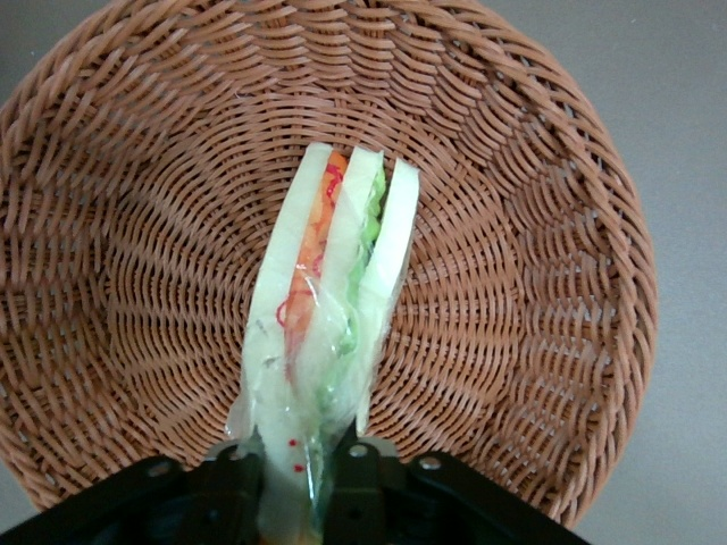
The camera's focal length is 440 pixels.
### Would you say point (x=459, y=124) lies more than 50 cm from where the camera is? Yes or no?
no

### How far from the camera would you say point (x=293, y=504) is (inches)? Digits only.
4.8

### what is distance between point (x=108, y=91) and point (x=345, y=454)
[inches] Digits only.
6.8

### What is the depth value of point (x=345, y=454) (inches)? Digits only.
4.7

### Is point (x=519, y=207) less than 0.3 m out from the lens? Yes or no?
yes

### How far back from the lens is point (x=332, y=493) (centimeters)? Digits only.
9.6

